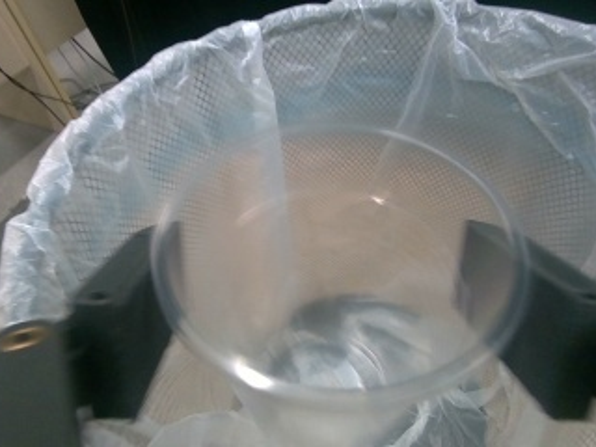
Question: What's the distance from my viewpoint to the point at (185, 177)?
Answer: approx. 19.1 cm

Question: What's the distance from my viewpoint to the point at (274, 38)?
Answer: approx. 19.2 cm

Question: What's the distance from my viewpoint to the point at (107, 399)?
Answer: approx. 7.4 cm

